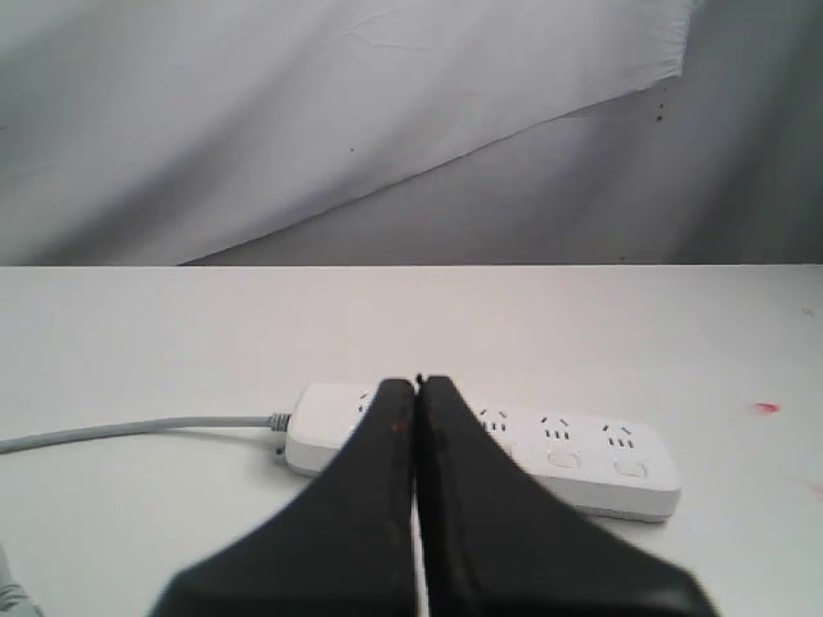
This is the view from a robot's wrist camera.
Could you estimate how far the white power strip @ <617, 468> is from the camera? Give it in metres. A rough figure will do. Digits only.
0.39
